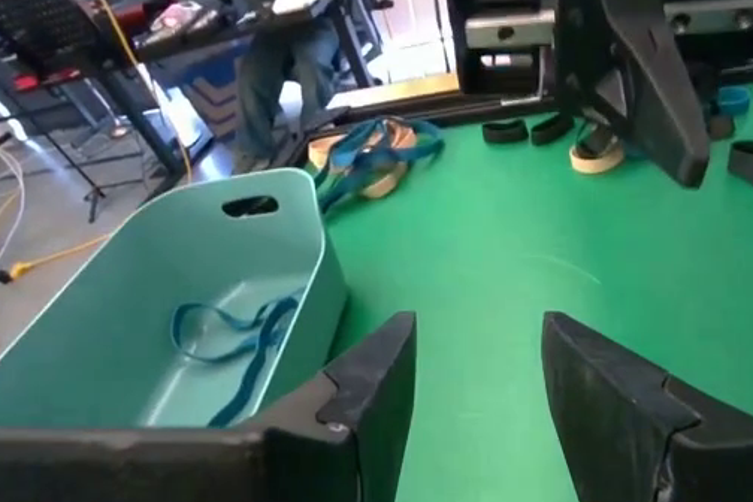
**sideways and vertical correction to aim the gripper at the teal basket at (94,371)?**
0.280 m to the left and 0.163 m down in the gripper's own frame.

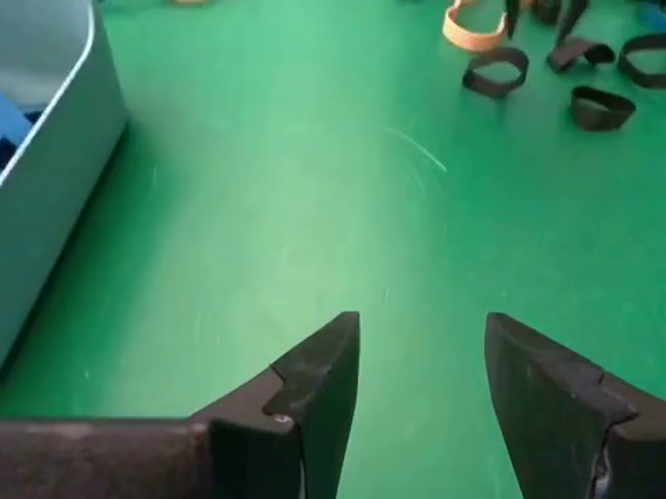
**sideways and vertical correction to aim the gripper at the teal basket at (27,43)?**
0.242 m to the left and 0.085 m up in the gripper's own frame.

